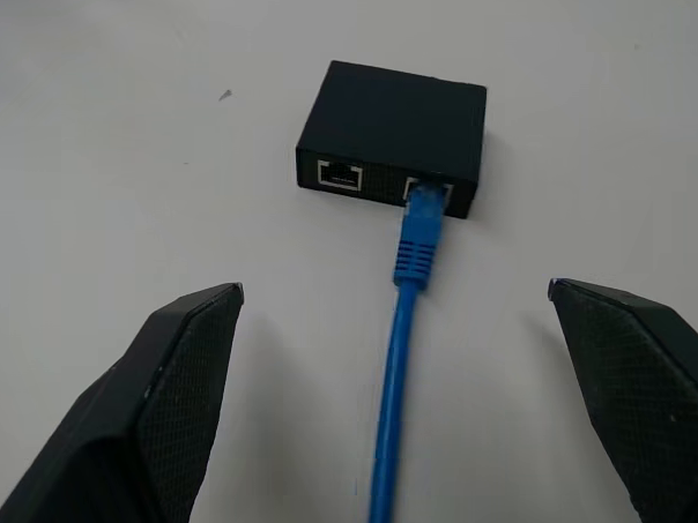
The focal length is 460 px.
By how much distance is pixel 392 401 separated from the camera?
10.7cm

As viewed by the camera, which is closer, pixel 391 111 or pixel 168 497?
pixel 168 497

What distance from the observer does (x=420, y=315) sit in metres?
0.125

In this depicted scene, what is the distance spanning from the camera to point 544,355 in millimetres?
118

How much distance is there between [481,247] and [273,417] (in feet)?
0.254

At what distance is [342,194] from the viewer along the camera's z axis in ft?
0.482

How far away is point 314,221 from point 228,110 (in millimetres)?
60

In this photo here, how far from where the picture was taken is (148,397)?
6.0 cm

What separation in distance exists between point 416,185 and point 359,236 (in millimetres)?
23

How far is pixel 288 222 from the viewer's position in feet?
0.467

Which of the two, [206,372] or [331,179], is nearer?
[206,372]

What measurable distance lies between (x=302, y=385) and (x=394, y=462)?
2.8 centimetres

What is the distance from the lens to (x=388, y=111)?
143 mm

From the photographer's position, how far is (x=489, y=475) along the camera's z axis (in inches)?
4.07

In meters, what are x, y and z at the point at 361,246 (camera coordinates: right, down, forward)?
(0.004, -0.005, 0.138)

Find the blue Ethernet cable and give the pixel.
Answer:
(401, 346)

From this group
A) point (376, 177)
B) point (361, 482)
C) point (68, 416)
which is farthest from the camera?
point (376, 177)

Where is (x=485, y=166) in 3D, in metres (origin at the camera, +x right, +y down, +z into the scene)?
(0.047, -0.033, 0.156)
